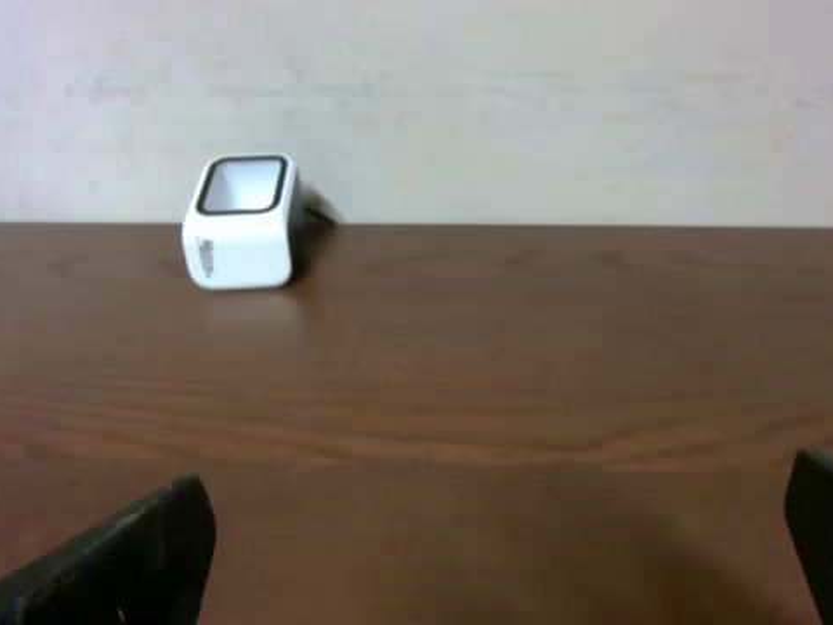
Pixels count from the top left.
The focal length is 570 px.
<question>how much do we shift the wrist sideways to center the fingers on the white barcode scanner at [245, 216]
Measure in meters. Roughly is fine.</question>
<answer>left by 0.20 m</answer>
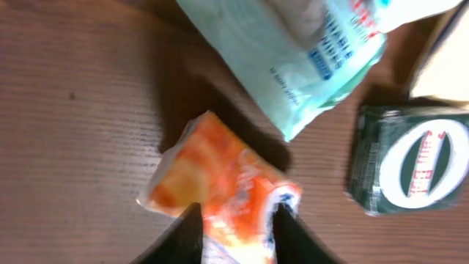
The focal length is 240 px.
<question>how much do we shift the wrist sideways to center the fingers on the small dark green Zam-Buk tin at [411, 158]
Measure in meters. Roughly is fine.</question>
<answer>right by 0.10 m</answer>
